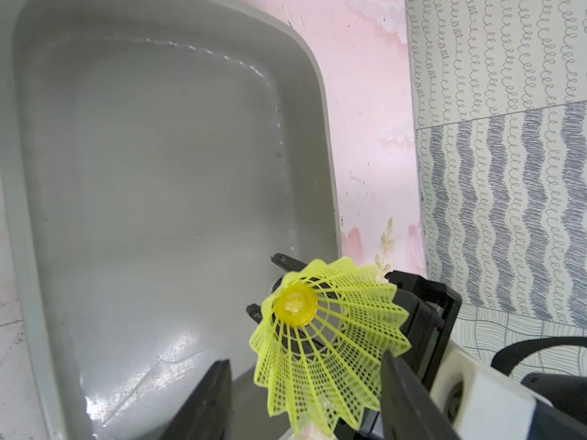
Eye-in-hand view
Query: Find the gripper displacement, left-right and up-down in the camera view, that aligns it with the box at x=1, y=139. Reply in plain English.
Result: You'd go 5.9 inches left and 1.5 inches up.
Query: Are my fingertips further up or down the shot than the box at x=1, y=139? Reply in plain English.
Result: The fingertips are further down in the shot.
